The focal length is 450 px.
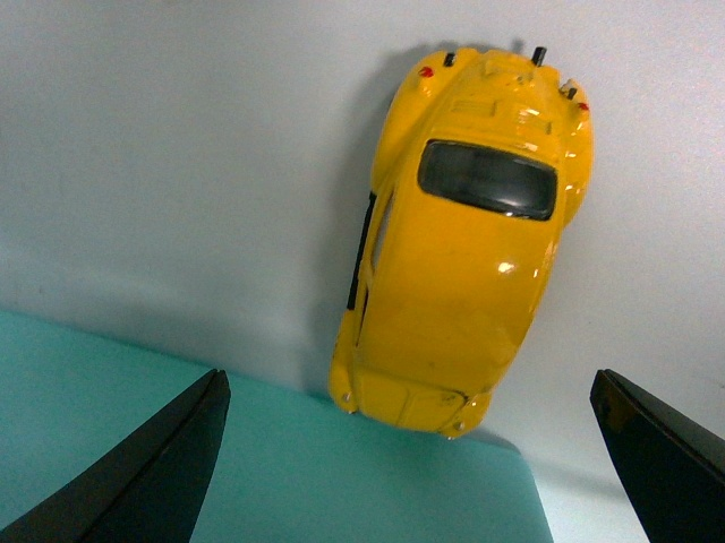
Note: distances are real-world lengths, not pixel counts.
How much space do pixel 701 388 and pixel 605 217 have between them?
6.5 centimetres

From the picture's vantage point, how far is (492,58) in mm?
89

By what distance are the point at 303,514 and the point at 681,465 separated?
0.280 feet

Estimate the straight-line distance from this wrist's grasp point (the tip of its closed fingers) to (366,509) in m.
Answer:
0.046

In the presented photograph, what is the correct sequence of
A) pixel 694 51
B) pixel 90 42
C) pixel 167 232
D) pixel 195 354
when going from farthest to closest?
pixel 195 354 > pixel 167 232 > pixel 90 42 > pixel 694 51

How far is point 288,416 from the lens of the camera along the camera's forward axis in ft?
0.470

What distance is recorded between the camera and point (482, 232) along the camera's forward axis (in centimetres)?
8.4

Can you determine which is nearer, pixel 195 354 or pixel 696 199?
pixel 696 199

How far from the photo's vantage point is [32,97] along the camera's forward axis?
0.127m

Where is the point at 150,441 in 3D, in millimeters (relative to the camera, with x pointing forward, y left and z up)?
(75, 35, -27)

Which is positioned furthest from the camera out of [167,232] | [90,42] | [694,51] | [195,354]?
[195,354]

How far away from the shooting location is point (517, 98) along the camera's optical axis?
0.084m

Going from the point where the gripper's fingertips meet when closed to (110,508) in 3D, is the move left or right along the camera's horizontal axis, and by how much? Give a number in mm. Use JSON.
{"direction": "left", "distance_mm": 44}

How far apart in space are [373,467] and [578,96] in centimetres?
11.0

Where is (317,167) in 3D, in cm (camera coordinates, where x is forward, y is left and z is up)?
(12.0, 1.2, 2.9)

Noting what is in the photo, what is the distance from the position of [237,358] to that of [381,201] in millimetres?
95

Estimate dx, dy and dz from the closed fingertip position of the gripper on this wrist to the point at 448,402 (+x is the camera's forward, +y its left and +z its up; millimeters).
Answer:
(13, -13, -10)

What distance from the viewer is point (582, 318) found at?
0.425ft

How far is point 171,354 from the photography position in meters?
0.168

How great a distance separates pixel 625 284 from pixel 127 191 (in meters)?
0.147

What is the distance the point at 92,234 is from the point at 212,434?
0.094m

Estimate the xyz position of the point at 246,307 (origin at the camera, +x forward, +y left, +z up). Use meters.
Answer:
(0.151, 0.039, -0.010)

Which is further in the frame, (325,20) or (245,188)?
(245,188)

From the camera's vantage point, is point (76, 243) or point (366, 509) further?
point (76, 243)

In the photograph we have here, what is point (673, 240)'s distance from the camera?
114 millimetres

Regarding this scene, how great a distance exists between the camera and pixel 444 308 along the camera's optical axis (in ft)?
0.297

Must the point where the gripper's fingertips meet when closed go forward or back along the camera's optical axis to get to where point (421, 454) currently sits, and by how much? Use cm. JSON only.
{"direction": "forward", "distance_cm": 4.1}
